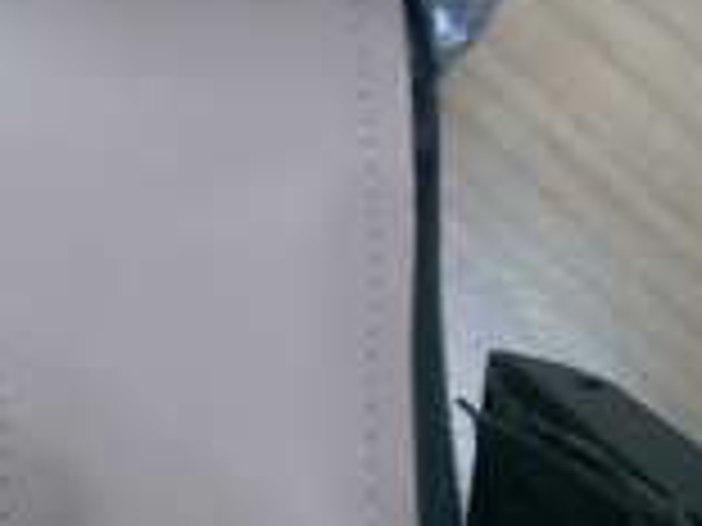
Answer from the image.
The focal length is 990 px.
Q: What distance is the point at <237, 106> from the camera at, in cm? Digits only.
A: 10.7
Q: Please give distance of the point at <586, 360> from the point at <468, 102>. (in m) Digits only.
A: 0.038
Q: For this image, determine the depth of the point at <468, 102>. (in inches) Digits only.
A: 5.6
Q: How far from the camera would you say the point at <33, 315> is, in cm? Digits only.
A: 9.2
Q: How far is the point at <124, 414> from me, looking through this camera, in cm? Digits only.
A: 9.1
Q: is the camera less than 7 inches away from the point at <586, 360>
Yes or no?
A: yes
